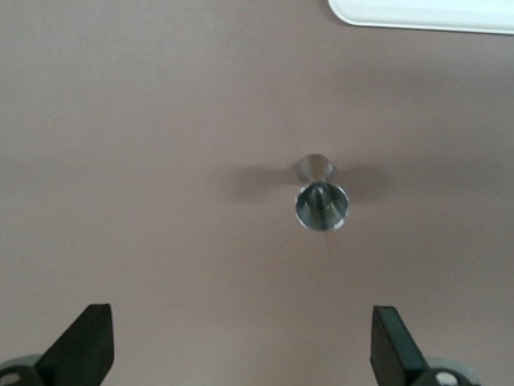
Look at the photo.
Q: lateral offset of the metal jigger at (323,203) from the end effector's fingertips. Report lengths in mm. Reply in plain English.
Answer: 58 millimetres to the right or so.
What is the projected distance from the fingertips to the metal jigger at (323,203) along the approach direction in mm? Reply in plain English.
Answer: About 232 millimetres, forward only.
